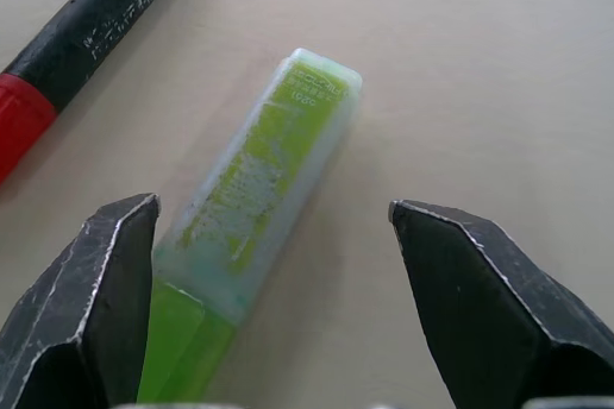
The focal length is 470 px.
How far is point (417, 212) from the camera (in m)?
0.092
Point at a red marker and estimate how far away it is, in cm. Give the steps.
Location: (33, 89)
Edge pixels: (43, 30), (92, 73)
Size in pixels = √((92 - 43)² + (73 - 30)²) = 65 px
Real size ≈ 1.8 cm
Distance = focal length · real size / size in pixels = 470 · 1.8 / 65 = 13.0 cm
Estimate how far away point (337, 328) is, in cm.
10.8
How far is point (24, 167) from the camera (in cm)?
12.6
